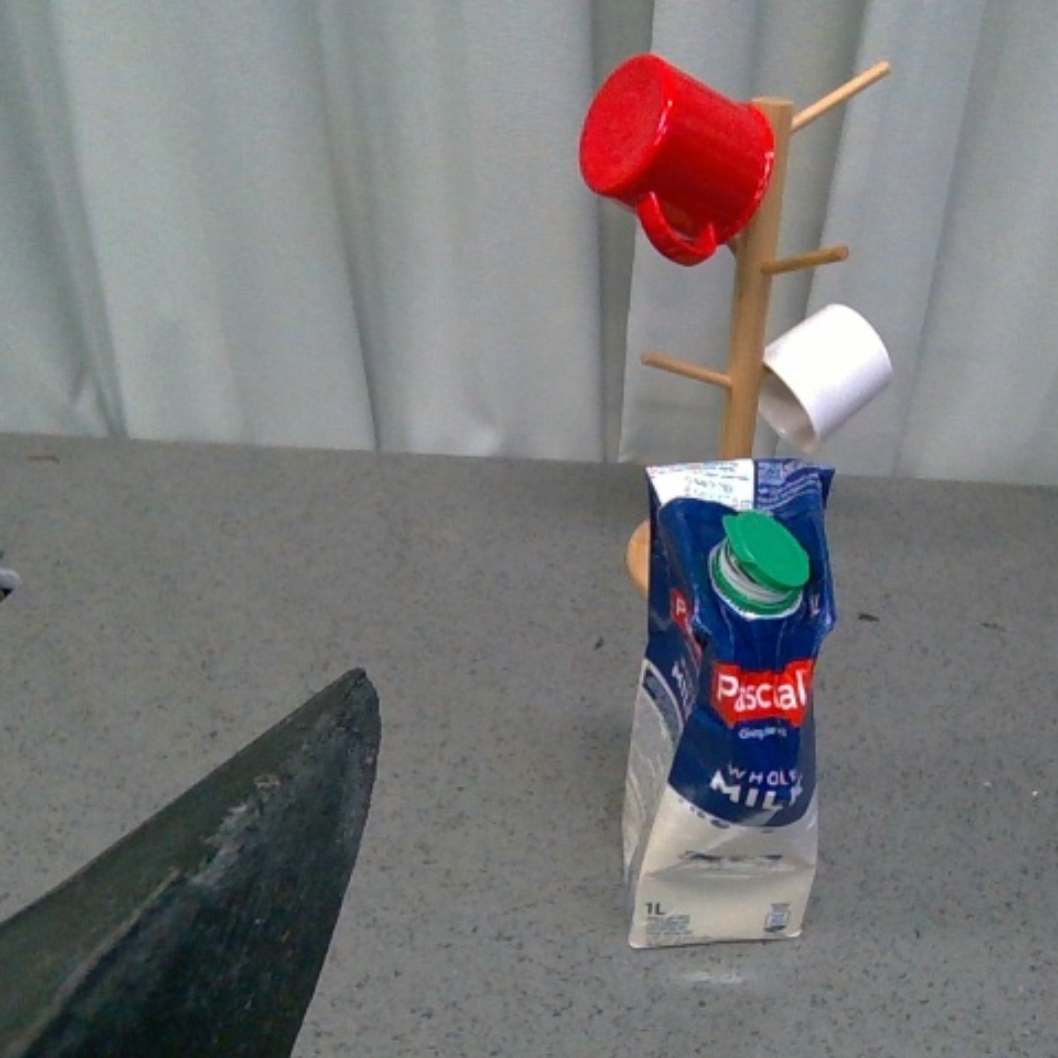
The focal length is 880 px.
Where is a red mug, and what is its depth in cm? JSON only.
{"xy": [682, 153], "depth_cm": 39.9}
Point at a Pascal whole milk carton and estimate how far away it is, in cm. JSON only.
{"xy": [719, 783], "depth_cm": 28.7}
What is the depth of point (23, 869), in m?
0.38
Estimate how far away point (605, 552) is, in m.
0.61
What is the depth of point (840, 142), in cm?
57.5
